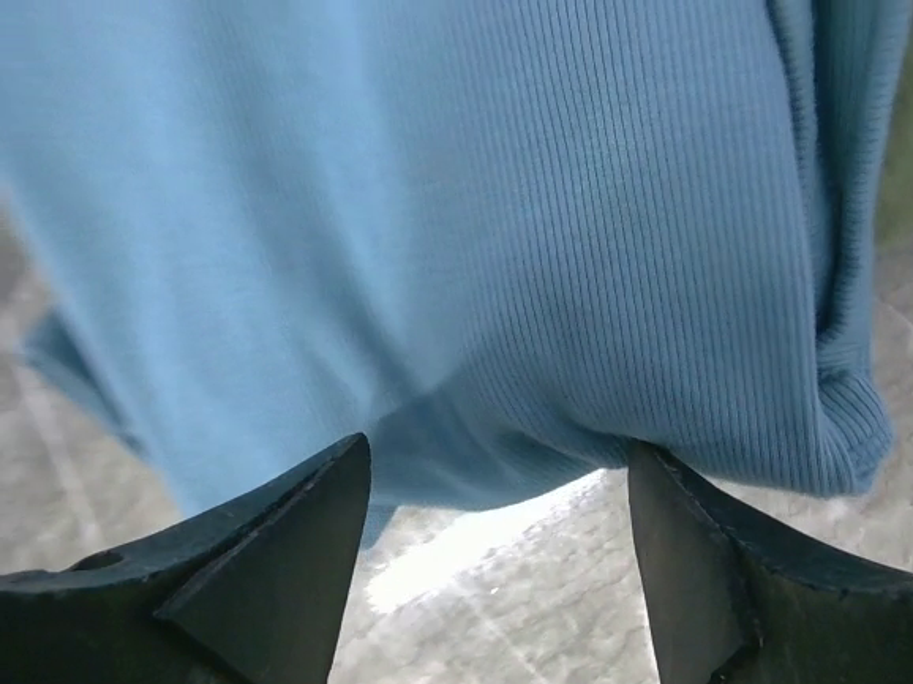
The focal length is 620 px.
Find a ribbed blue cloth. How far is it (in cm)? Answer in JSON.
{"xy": [503, 237], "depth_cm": 12.7}
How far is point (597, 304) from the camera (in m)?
0.123
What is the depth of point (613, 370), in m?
0.126
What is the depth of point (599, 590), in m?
0.218
